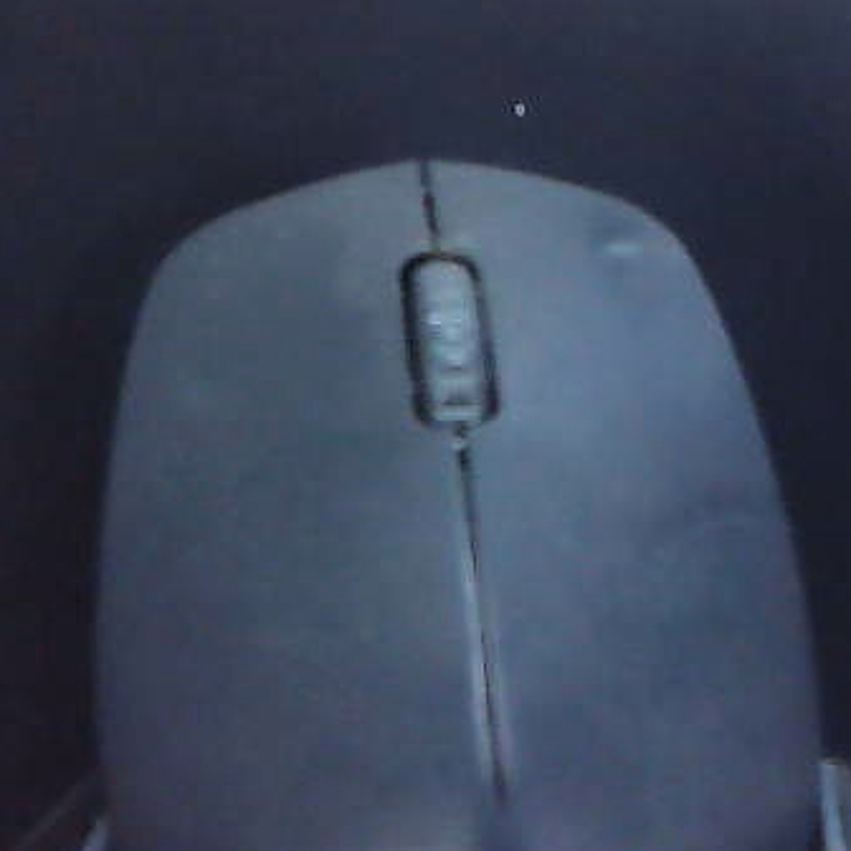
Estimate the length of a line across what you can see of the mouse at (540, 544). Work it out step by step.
True span ≈ 6.0 cm
Endpoints: (102, 544), (791, 544)
Span in the image = 791 - 102 = 689 px
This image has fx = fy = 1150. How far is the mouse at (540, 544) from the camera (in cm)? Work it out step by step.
Depth = focal length × true span / span in the image = 1150 × 6.0 / 689 = 10.0 cm
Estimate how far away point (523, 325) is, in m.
0.106
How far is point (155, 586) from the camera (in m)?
0.094
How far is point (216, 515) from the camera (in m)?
0.095
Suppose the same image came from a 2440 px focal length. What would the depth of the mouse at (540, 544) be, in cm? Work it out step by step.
Depth = focal length × true span / span in the image = 2440 × 6.0 / 689 = 21.2 cm
